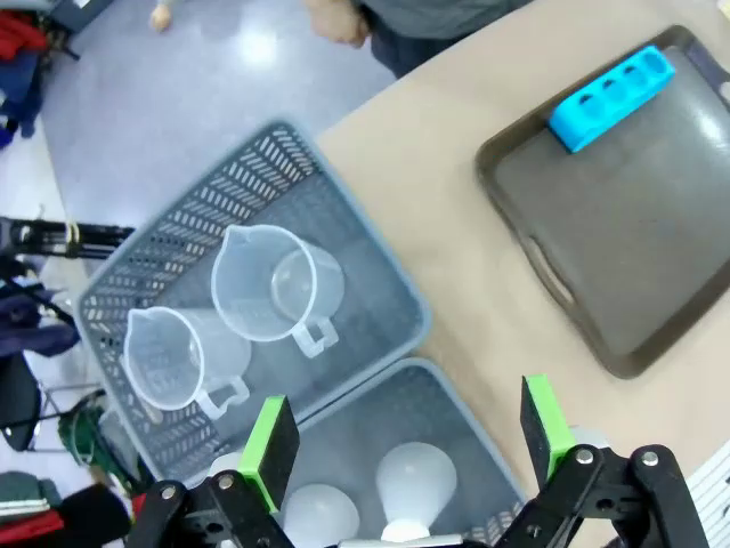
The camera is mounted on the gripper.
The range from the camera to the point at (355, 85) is 1.39 m.
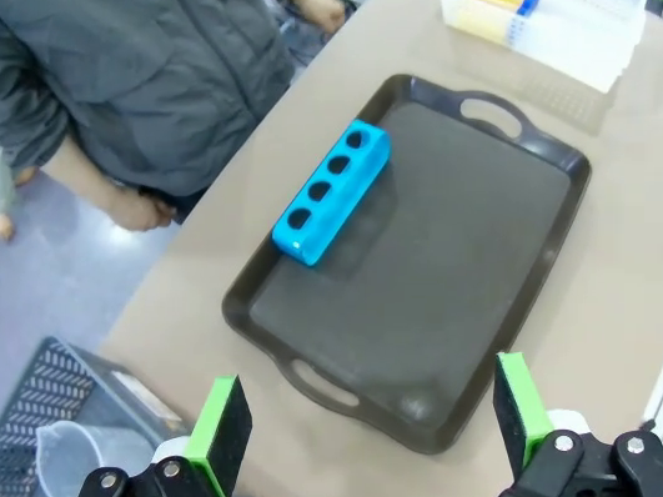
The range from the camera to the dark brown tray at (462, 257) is 0.49 m.
